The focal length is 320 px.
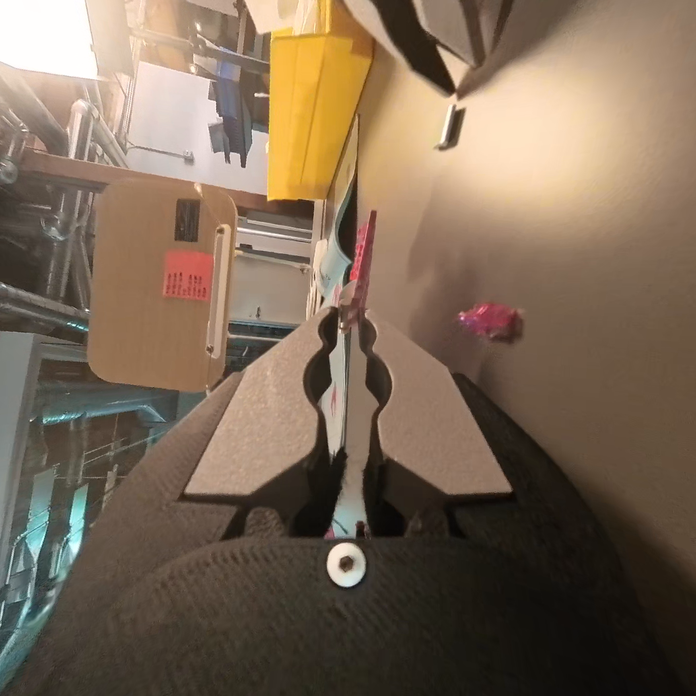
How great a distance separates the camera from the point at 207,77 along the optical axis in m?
4.83

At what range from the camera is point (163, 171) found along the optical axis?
459.1cm

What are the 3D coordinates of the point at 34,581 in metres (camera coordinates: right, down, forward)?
(-2.911, 2.162, 3.059)

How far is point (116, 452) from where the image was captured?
16.163 feet

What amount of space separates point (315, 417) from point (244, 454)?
1.8cm

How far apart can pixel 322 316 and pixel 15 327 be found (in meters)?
3.81

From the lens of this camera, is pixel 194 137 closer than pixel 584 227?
No

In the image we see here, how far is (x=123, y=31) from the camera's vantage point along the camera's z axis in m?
0.73

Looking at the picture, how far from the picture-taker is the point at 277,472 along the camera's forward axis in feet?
0.22

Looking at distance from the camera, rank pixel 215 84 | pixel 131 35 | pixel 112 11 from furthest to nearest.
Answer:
pixel 215 84 > pixel 131 35 > pixel 112 11

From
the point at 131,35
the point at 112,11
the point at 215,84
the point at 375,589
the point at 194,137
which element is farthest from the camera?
the point at 194,137

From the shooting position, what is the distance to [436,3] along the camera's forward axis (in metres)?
0.12

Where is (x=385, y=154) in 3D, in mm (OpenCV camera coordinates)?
(30, -158, 263)

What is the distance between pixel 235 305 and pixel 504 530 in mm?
4381

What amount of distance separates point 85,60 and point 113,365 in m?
0.72

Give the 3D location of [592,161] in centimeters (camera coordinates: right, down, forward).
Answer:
(6.6, -5.0, 8.6)

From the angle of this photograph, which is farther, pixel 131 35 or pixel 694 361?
pixel 131 35

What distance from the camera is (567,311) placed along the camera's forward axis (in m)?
0.09

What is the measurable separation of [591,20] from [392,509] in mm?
210

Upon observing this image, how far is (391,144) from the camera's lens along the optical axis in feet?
0.82

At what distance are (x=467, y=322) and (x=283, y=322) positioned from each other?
4.19 m

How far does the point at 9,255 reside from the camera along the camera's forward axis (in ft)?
9.53

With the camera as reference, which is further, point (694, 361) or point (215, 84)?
point (215, 84)
